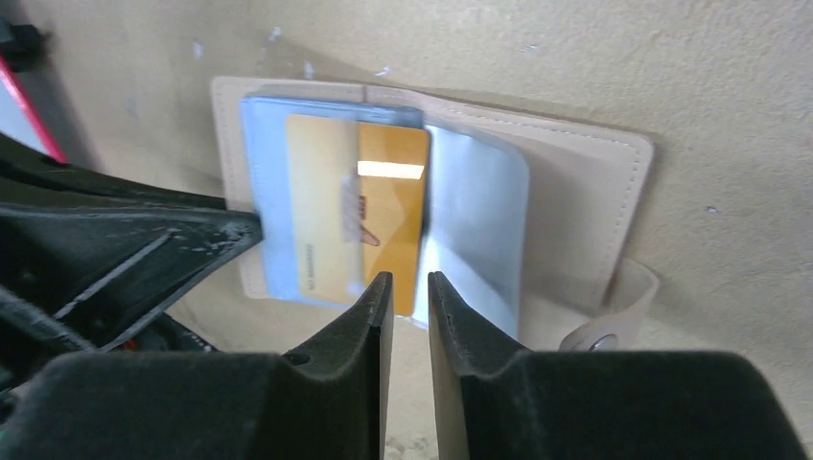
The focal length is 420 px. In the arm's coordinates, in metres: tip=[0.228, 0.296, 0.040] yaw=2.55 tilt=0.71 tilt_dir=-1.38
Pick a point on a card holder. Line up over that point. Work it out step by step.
Card holder: pixel (588, 160)
Going straight down, the gripper lands at: (439, 255)
Offset right in the image ~ 0.048 m
Offset up in the image ~ 0.043 m
Image right, in the arm's axes = (cos(yaw), sin(yaw)) = (cos(2.55), sin(2.55)) = (-0.830, 0.558)
Image up, in the arm's axes = (-sin(yaw), cos(yaw)) = (-0.558, -0.830)
Move = offset right * image right + offset up * image up = 0.048 * (-0.830, 0.558) + 0.043 * (-0.558, -0.830) = (-0.064, -0.009) m
New position = tip + move = (0.228, 0.296) + (-0.064, -0.009) = (0.164, 0.287) m
Distance to move = sqrt((-0.064)**2 + (-0.009)**2) = 0.065 m
Lined up before moving (within 0.02 m)? 0.065 >= 0.02, so no
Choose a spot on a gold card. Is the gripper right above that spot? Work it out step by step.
Gold card: pixel (393, 148)
Going straight down, the gripper lands at: (439, 255)
Offset right in the image ~ -0.017 m
Offset up in the image ~ 0.043 m
Image right, in the arm's axes = (cos(yaw), sin(yaw)) = (cos(2.55), sin(2.55)) = (-0.830, 0.558)
Image up, in the arm's axes = (-sin(yaw), cos(yaw)) = (-0.558, -0.830)
Move = offset right * image right + offset up * image up = -0.017 * (-0.830, 0.558) + 0.043 * (-0.558, -0.830) = (-0.010, -0.045) m
New position = tip + move = (0.228, 0.296) + (-0.010, -0.045) = (0.218, 0.251) m
Distance to move = sqrt((-0.010)**2 + (-0.045)**2) = 0.046 m
Lined up (within 0.02 m)? 0.046 >= 0.02, so no
